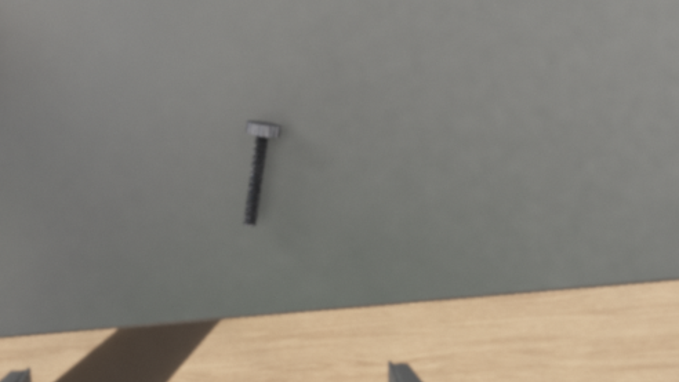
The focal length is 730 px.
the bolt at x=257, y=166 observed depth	0.298 metres.
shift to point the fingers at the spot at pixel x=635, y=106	0.148 metres right, then 0.024 metres up.
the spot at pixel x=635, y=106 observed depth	0.266 metres.
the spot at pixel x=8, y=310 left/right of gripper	Left.
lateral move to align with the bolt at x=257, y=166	0.010 metres right.
